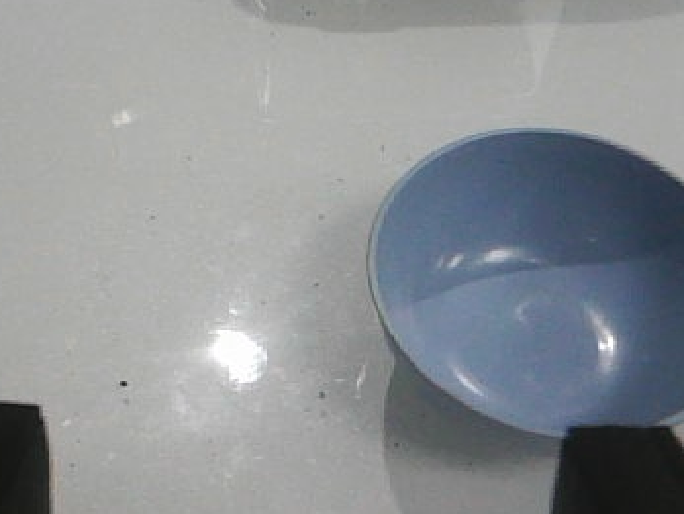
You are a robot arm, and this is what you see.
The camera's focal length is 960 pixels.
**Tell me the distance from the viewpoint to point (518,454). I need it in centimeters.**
Approx. 36.3 centimetres.

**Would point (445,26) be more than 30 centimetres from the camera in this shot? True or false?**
True.

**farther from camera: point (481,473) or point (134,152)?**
Point (134,152).

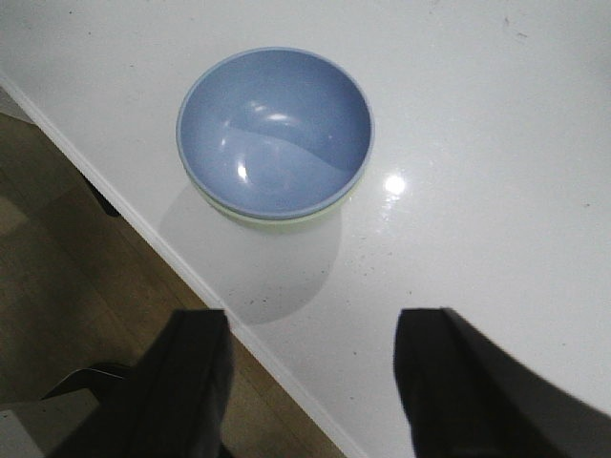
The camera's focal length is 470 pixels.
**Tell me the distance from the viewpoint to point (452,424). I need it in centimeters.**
Approx. 7.8 centimetres.

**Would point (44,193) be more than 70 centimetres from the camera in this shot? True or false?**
True.

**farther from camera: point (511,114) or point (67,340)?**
Point (67,340).

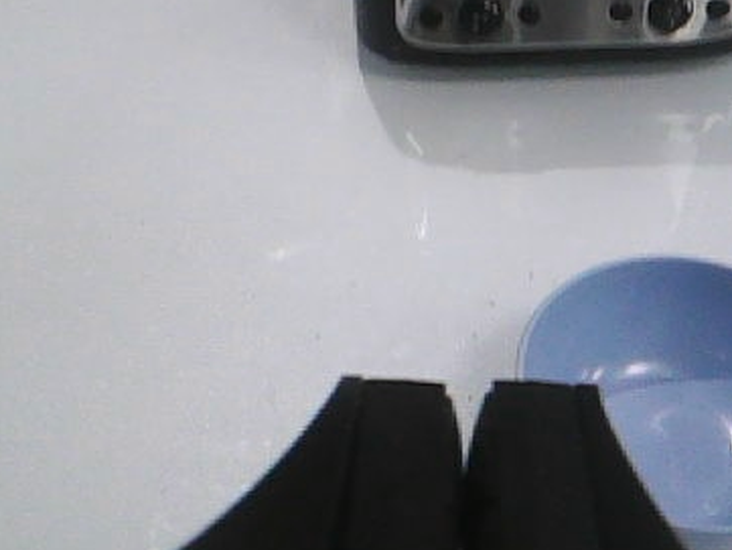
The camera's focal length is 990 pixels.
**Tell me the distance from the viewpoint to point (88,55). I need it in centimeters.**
Approx. 66.3 centimetres.

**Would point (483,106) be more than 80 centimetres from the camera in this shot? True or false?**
False.

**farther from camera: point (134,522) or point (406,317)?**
Point (406,317).

